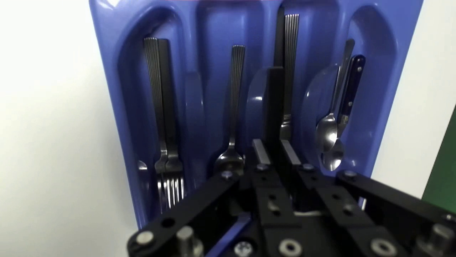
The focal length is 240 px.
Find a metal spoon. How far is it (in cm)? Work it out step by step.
Location: (333, 156)
Endpoints: (328, 169), (364, 56)
Apparent size = sqrt((364 - 328)**2 + (169 - 56)**2) = 119 px
Physical size ~ 14.3 cm
Depth = focal length * physical size / apparent size = 240 * 14.3 / 119 = 28.8 cm
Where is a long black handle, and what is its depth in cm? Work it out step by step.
Location: (164, 43)
Endpoints: (163, 39), (173, 154)
Apparent size = sqrt((173 - 163)**2 + (154 - 39)**2) = 115 px
Physical size ~ 12.7 cm
Depth = focal length * physical size / apparent size = 240 * 12.7 / 115 = 26.5 cm
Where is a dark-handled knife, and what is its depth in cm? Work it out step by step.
Location: (358, 60)
Endpoints: (339, 136), (359, 54)
Apparent size = sqrt((359 - 339)**2 + (136 - 54)**2) = 84 px
Physical size ~ 10.0 cm
Depth = focal length * physical size / apparent size = 240 * 10.0 / 84 = 28.6 cm
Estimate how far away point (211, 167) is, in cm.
30.3
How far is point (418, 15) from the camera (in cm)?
23.1
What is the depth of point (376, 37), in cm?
25.5
